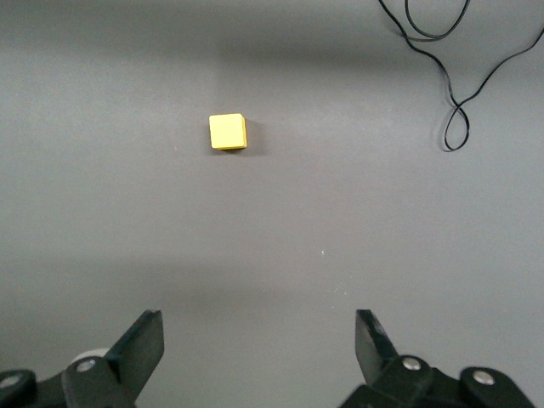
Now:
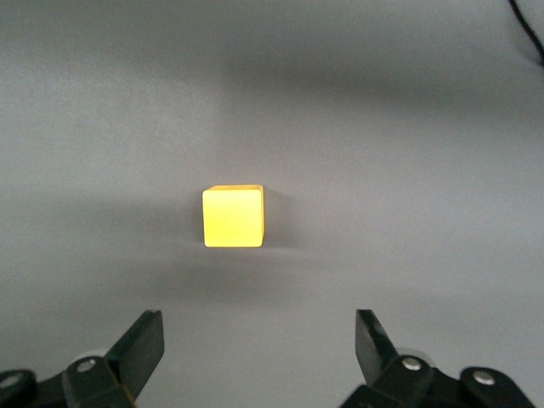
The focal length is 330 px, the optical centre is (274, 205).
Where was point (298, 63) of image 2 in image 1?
[260, 45]
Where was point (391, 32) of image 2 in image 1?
[312, 23]
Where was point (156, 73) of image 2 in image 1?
[179, 57]
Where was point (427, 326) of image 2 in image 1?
[352, 201]
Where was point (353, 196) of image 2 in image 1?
[298, 121]
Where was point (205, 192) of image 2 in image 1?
[210, 116]
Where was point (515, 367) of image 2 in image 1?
[411, 224]
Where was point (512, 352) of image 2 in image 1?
[408, 214]
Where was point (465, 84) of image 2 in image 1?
[359, 49]
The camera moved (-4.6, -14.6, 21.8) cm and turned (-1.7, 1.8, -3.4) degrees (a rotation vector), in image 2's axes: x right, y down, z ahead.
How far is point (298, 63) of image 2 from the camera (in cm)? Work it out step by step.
In image 1: (260, 45)
Lens distortion: small
With the camera's turn undone = (260, 45) rotated by (1.7, -1.8, 3.4) degrees = (259, 32)
Disparity in x = 259 - 298 = -39 px
Pixels from centre = 259 - 274 = -15 px
Depth = (focal length × move right - pixels from centre × move ahead) / disparity = (330 × (-4.6) - (-15) × 21.8) / (-39) = (-1518 - (-327)) / (-39) = -1191 / (-39) = 30.5 cm
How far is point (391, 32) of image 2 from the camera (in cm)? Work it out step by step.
In image 1: (312, 23)
Lens distortion: small
With the camera's turn undone = (312, 23) rotated by (1.7, -1.8, 3.4) degrees = (313, 13)
Disparity in x = 313 - 391 = -78 px
Pixels from centre = 313 - 274 = 39 px
Depth = (focal length × move right - pixels from centre × move ahead) / disparity = (330 × (-4.6) - 39 × 21.8) / (-78) = (-1518 - 850.2) / (-78) = -2368.2 / (-78) = 30.4 cm
